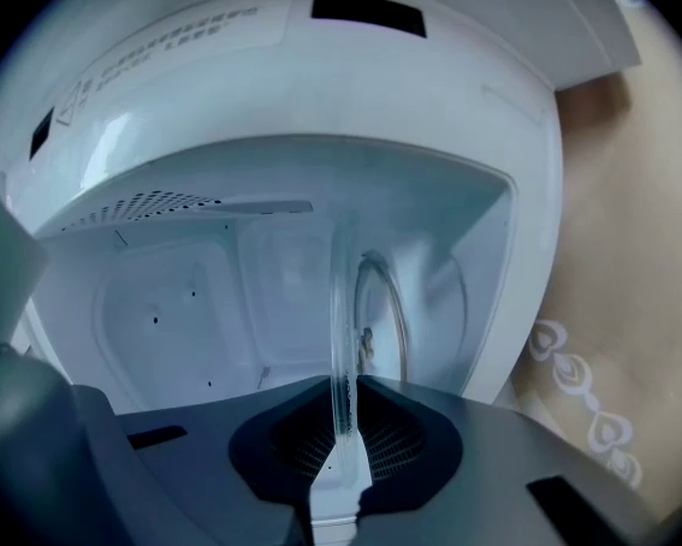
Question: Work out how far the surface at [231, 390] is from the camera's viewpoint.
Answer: Roughly 8.6 inches from the viewpoint.

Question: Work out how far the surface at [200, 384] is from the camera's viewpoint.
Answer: Roughly 6.4 inches from the viewpoint.

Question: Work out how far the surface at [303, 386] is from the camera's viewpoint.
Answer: Roughly 3.3 inches from the viewpoint.

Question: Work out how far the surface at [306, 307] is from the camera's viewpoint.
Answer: Roughly 12.7 inches from the viewpoint.

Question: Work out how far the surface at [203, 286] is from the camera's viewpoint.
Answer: Roughly 8.0 inches from the viewpoint.

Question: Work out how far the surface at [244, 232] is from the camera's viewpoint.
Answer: Roughly 10.3 inches from the viewpoint.

